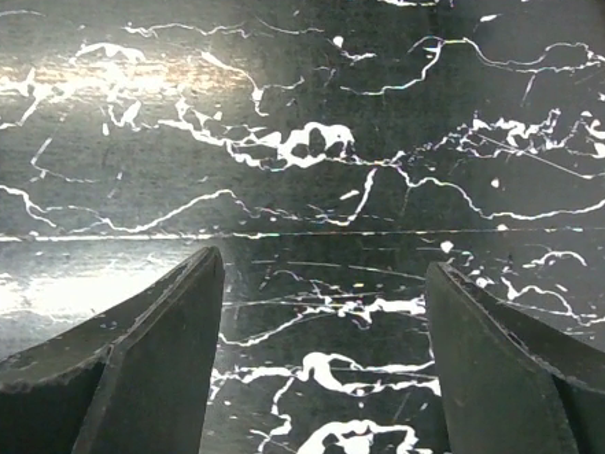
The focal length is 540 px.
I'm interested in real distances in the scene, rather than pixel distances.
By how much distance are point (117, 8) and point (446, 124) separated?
0.658 feet

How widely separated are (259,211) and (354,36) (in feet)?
0.39

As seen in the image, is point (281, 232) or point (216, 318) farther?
point (281, 232)

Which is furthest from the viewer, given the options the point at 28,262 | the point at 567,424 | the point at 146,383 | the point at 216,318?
the point at 28,262

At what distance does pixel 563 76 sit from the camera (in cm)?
32.2

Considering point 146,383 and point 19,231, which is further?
point 19,231

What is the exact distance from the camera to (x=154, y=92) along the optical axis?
0.988ft

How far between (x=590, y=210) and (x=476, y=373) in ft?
0.88

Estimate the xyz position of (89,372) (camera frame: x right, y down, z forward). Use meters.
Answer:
(-0.029, 0.020, 0.075)

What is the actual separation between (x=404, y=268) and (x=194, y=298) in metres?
0.20

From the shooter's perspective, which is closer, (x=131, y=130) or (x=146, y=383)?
(x=146, y=383)

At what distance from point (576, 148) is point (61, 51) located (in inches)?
12.12

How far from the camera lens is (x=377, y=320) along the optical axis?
0.31 metres

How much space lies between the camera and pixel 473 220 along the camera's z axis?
1.031 feet

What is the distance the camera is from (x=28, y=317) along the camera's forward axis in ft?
0.96

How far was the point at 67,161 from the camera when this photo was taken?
29.6 centimetres

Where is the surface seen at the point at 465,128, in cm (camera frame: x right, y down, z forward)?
(9.8, -5.9, 31.6)

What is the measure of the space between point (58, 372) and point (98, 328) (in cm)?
2.2

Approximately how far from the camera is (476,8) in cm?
31.9

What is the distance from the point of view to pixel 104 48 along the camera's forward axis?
11.81 inches

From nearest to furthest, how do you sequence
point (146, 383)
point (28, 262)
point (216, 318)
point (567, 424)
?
1. point (567, 424)
2. point (146, 383)
3. point (216, 318)
4. point (28, 262)

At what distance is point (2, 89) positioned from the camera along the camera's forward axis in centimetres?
29.5

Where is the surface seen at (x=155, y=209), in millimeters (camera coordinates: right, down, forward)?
(-81, -10, 299)
